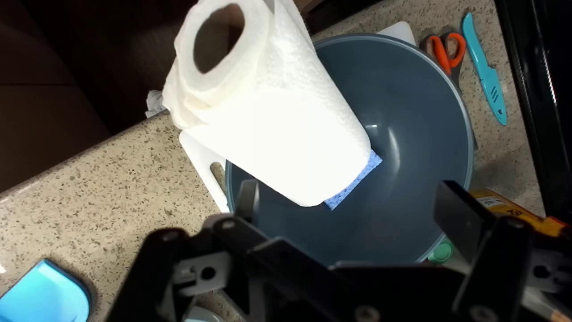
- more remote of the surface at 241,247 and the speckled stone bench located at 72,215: The speckled stone bench located at 72,215
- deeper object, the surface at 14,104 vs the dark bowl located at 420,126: The surface at 14,104
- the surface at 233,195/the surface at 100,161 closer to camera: The surface at 233,195
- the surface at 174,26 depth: 115.6 cm
